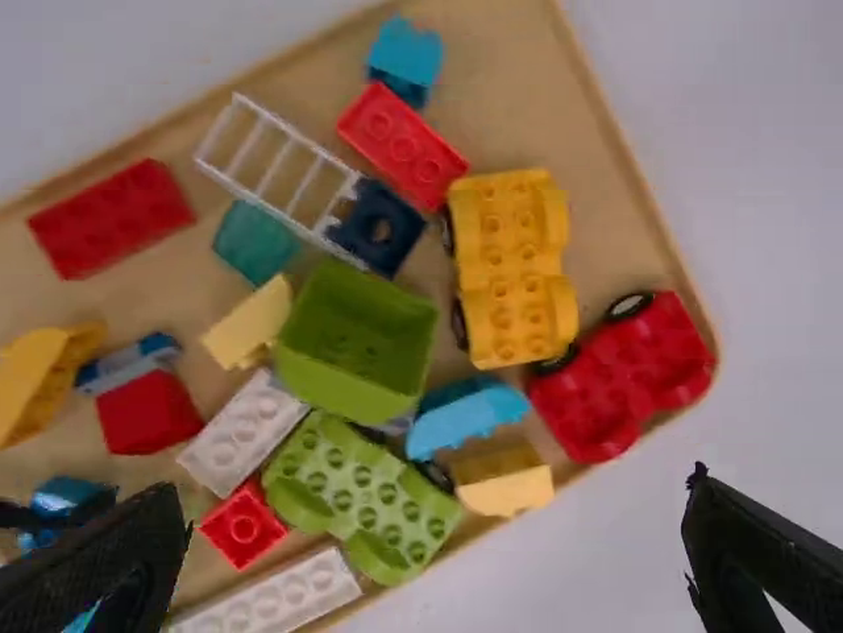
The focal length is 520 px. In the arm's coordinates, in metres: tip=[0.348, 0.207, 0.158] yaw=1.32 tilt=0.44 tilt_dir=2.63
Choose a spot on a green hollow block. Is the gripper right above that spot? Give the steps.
Green hollow block: at (357, 336)
Going straight down, the gripper lands at: (400, 395)
Offset right in the picture ≈ -0.018 m
Offset up in the picture ≈ 0.022 m
Picture right, in the arm's axes = (cos(yaw), sin(yaw)) = (cos(1.32), sin(1.32)) = (0.248, 0.969)
Picture up, in the arm's axes = (-sin(yaw), cos(yaw)) = (-0.969, 0.248)
Move = offset right × picture right + offset up × picture up = -0.018 × (0.248, 0.969) + 0.022 × (-0.969, 0.248) = (-0.026, -0.012) m
New position = tip + move = (0.348, 0.207) + (-0.026, -0.012) = (0.322, 0.195) m
Length of the move = √((-0.026)² + (-0.012)²) = 0.029 m
Lined up (within 0.02 m)? 0.029 ≥ 0.02, so no
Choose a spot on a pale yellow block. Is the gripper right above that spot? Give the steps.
Pale yellow block: at (503, 482)
Going straight down, the gripper lands at: (400, 395)
Offset right in the picture ≈ 0.052 m
Offset up in the picture ≈ -0.052 m
Picture right, in the arm's axes = (cos(yaw), sin(yaw)) = (cos(1.32), sin(1.32)) = (0.248, 0.969)
Picture up, in the arm's axes = (-sin(yaw), cos(yaw)) = (-0.969, 0.248)
Move = offset right × picture right + offset up × picture up = 0.052 × (0.248, 0.969) + (-0.052) × (-0.969, 0.248) = (0.063, 0.037) m
New position = tip + move = (0.348, 0.207) + (0.063, 0.037) = (0.411, 0.244) m
Length of the move = √(0.063² + 0.037²) = 0.073 m
Lined up (within 0.02 m)? 0.073 ≥ 0.02, so no
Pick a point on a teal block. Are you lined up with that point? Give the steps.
Teal block: at (468, 413)
Going straight down, the gripper lands at: (400, 395)
Offset right in the picture ≈ 0.035 m
Offset up in the picture ≈ -0.016 m
Picture right, in the arm's axes = (cos(yaw), sin(yaw)) = (cos(1.32), sin(1.32)) = (0.248, 0.969)
Picture up, in the arm's axes = (-sin(yaw), cos(yaw)) = (-0.969, 0.248)
Move = offset right × picture right + offset up × picture up = 0.035 × (0.248, 0.969) + (-0.016) × (-0.969, 0.248) = (0.024, 0.030) m
New position = tip + move = (0.348, 0.207) + (0.024, 0.030) = (0.372, 0.237) m
Length of the move = √(0.024² + 0.030²) = 0.038 m
Lined up (within 0.02 m)? 0.038 ≥ 0.02, so no
